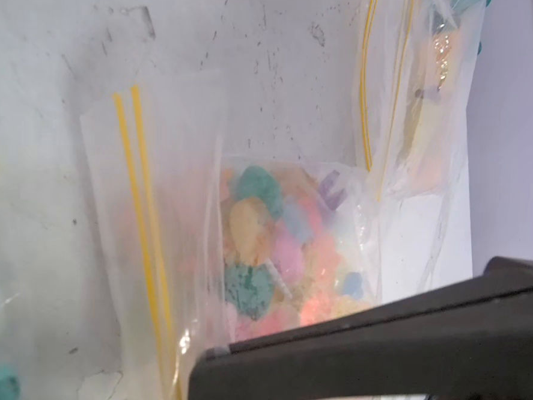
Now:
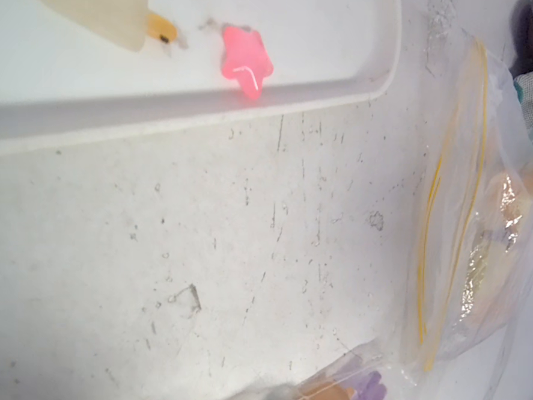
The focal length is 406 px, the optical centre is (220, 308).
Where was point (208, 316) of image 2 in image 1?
[163, 49]
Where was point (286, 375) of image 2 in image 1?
[246, 151]
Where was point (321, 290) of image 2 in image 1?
[271, 79]
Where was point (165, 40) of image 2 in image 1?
out of view
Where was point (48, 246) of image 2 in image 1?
out of view
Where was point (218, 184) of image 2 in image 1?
out of view
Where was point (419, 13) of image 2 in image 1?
out of view
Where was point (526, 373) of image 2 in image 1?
[462, 258]
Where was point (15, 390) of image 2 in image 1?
out of view
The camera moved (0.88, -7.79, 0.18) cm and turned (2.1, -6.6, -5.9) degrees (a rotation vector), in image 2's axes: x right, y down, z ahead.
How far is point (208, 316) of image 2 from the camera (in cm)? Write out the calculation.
Match in image 1: (163, 49)
Lens distortion: small, but non-square pixels can throw off triangulation
Depth by eye: about 13.5 cm
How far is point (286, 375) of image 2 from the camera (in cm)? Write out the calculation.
Match in image 1: (246, 151)
Lens distortion: small, but non-square pixels can throw off triangulation
Depth by eye: about 16.6 cm
